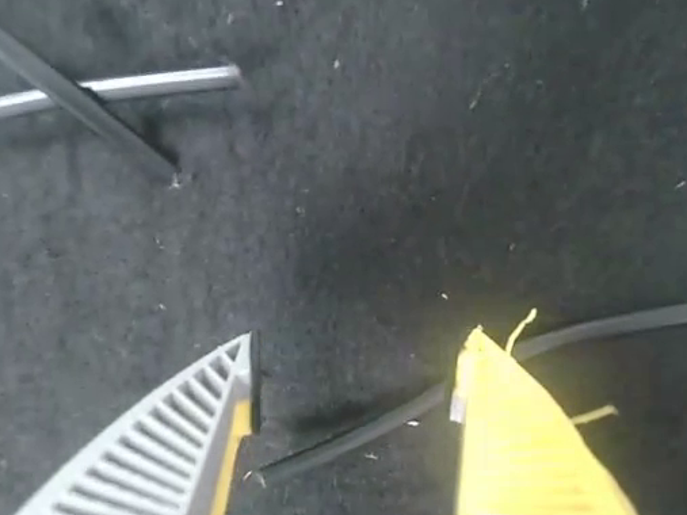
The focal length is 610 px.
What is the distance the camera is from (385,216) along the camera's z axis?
0.477 feet

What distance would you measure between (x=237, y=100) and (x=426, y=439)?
0.09 meters

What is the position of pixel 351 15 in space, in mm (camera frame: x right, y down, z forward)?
(2, -54, 138)

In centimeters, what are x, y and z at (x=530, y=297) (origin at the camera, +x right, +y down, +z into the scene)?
(4.5, 1.0, 15.2)

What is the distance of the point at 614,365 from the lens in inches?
6.15

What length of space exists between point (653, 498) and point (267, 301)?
11.2 centimetres

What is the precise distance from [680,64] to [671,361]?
7.1 centimetres

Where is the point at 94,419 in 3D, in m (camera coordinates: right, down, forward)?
(-0.061, 0.040, 0.149)

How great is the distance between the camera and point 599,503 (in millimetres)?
85

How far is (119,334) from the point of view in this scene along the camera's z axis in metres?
0.15

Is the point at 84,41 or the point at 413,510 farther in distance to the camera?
the point at 413,510

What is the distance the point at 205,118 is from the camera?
139 millimetres

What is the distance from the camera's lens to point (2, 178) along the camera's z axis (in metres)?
0.14

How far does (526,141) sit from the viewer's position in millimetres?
145

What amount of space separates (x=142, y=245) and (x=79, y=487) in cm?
7.0

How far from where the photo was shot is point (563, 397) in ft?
0.51

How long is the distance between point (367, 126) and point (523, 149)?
3.7 cm

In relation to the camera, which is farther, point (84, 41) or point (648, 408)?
point (648, 408)

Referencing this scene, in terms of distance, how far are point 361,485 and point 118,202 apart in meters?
0.09

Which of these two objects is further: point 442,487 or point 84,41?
point 442,487

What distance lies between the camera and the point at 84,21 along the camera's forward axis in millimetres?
135
